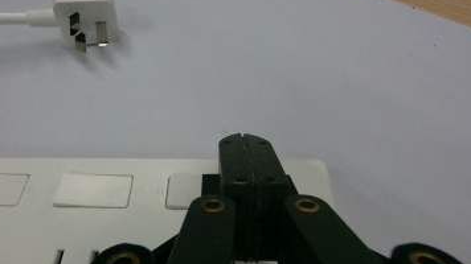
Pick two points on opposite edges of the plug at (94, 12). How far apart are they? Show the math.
Physical span ≈ 3.5 cm
Opposite edges: (57, 20), (114, 9)
Apparent span = √((114 − 57)² + (20 − 9)²) = 58 px
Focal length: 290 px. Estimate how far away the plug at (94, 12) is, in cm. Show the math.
Distance from the camera = focal length × physical span ÷ apparent span = 290 × 3.5 ÷ 58 = 17.5 cm
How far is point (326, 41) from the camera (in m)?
0.192
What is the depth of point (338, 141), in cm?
14.9
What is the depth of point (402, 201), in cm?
13.1
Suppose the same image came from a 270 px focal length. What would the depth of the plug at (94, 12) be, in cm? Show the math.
Distance from the camera = focal length × physical span ÷ apparent span = 270 × 3.5 ÷ 58 = 16.3 cm
